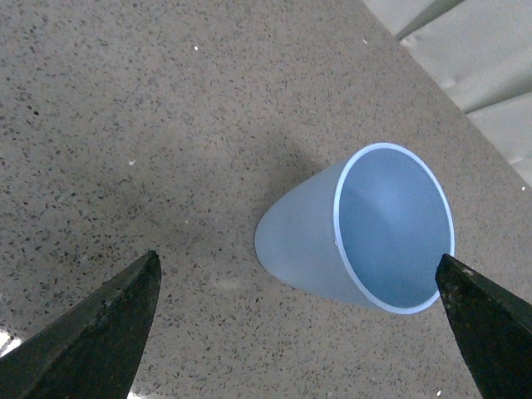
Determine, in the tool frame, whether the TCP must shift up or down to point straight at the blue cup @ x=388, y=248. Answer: Down
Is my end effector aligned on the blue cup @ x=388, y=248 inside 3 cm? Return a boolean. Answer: False
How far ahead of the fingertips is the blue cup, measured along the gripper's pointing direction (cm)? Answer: Around 7.4 cm
